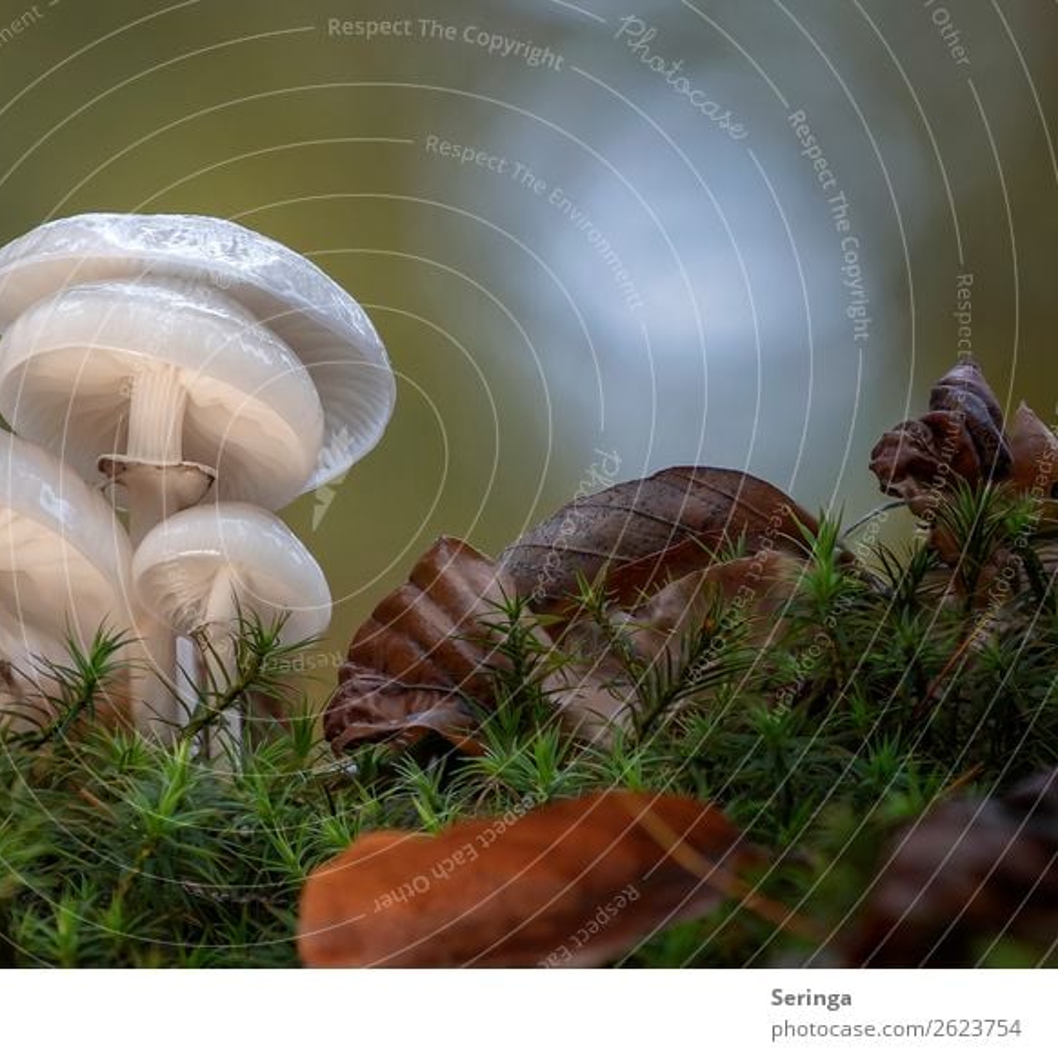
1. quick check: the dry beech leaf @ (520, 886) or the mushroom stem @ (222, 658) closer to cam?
the dry beech leaf
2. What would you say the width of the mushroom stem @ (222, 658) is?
0.5 cm
